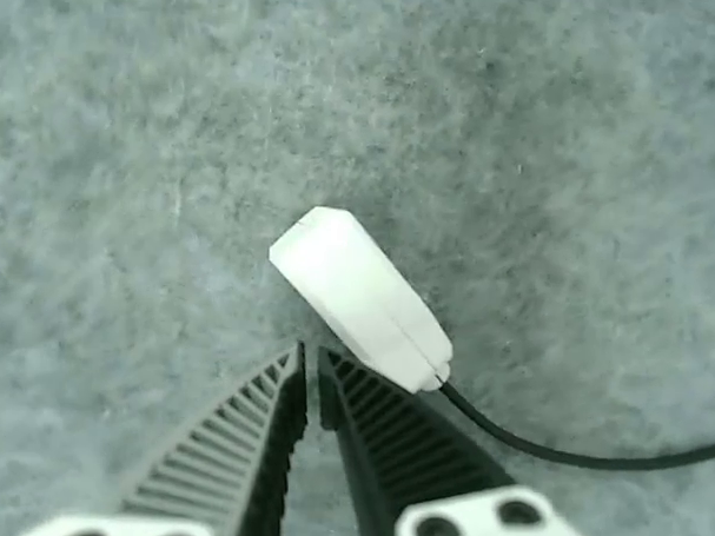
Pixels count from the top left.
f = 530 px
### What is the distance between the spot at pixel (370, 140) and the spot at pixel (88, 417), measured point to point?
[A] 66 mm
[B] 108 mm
B

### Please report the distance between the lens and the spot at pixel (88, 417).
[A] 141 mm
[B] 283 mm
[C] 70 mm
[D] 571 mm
A

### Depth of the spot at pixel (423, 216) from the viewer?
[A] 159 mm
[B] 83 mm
A

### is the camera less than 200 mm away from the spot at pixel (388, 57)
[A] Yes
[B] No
A

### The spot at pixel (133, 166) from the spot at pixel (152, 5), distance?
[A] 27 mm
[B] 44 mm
B

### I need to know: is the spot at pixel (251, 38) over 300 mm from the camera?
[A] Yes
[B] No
B

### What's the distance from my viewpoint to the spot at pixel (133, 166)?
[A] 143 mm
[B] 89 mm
A

